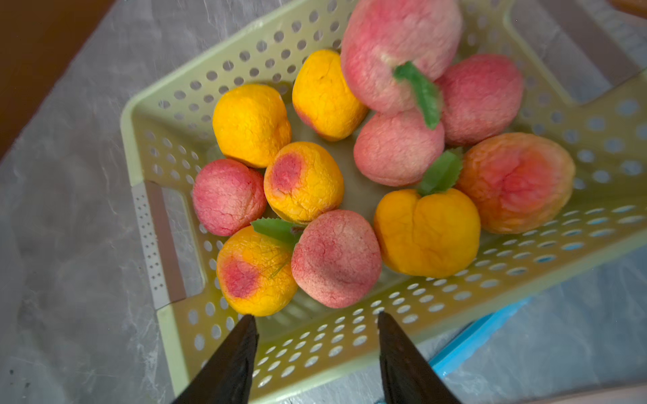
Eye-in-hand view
How would the gripper need to translate, in its own coordinates, for its tips to touch the pale green perforated basket at column 314, row 343?
2 mm left, 59 mm down and 31 mm forward.
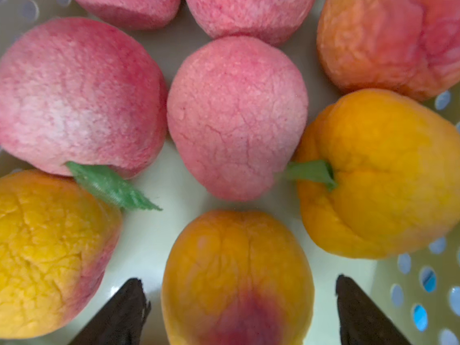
How would the gripper need to translate, in its own coordinates, for its tips to touch the orange peach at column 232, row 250?
3 mm left, 7 mm up and 11 mm forward.
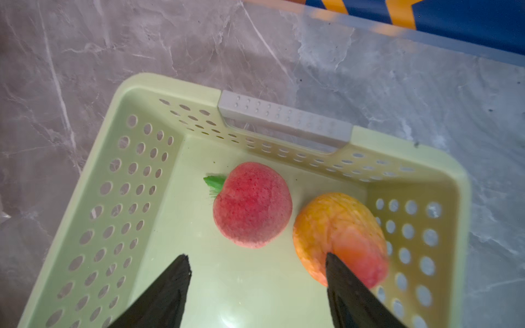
How would the gripper need to translate, in its own coordinates, for its tips to touch the peach?
4 mm left, 8 mm up and 35 mm forward.
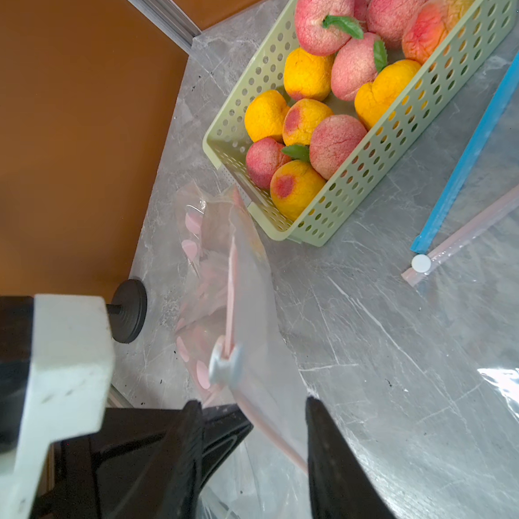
How would the gripper need to translate, in its own coordinates, for its tips to touch the blue zipper at column 483, row 137?
207 mm right, 48 mm up and 224 mm forward.
